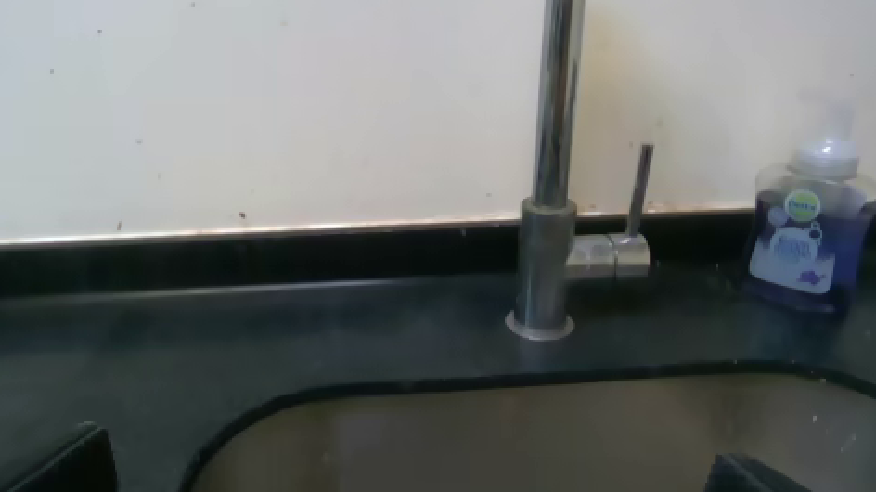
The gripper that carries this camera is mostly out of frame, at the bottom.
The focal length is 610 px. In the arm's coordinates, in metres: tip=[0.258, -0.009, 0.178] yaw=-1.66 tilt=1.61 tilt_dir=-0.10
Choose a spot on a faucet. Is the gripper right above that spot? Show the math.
Faucet: pixel (561, 255)
Where the gripper would land: below the picture
Offset right in the picture ≈ 0.090 m
Offset up in the picture ≈ 0.289 m
Picture right, in the arm's axes = (cos(yaw), sin(yaw)) = (cos(-1.66), sin(-1.66)) = (-0.089, -0.996)
Picture up, in the arm's axes = (-sin(yaw), cos(yaw)) = (0.996, -0.089)
Move = offset right × picture right + offset up × picture up = 0.090 × (-0.089, -0.996) + 0.289 × (0.996, -0.089) = (0.280, -0.115) m
Goal = tip + move = (0.258, -0.009) + (0.280, -0.115) = (0.538, -0.124) m
Length of the move = √(0.280² + (-0.115)²) = 0.303 m
Lined up (within 0.02 m)? 0.303 ≥ 0.02, so no
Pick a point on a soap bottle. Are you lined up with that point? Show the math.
Soap bottle: pixel (821, 199)
Where the gripper would land: below the picture
Offset right in the picture ≈ 0.279 m
Offset up in the picture ≈ 0.330 m
Picture right, in the arm's axes = (cos(yaw), sin(yaw)) = (cos(-1.66), sin(-1.66)) = (-0.089, -0.996)
Picture up, in the arm's axes = (-sin(yaw), cos(yaw)) = (0.996, -0.089)
Move = offset right × picture right + offset up × picture up = 0.279 × (-0.089, -0.996) + 0.330 × (0.996, -0.089) = (0.304, -0.307) m
Goal = tip + move = (0.258, -0.009) + (0.304, -0.307) = (0.562, -0.316) m
Length of the move = √(0.304² + (-0.307)²) = 0.432 m
Lined up (within 0.02 m)? 0.432 ≥ 0.02, so no
